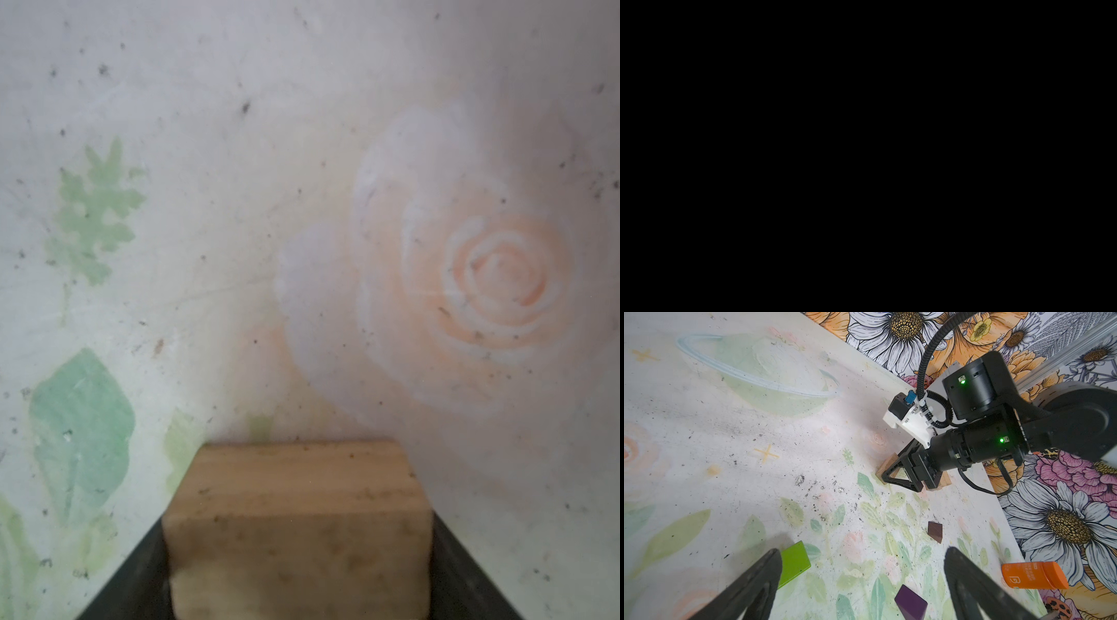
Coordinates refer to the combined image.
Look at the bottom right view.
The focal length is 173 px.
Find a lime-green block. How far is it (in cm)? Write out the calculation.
Pixel: (795, 561)
Edge pixels: (781, 552), (797, 575)
Size in the image = √((797 − 781)² + (575 − 552)²) = 28 px
Actual size ≈ 3.0 cm
Distance from the camera = focal length × actual size / size in the image = 173 × 3.0 / 28 = 18.5 cm
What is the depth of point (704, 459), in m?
0.210
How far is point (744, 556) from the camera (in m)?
0.192
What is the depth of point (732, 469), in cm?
22.2
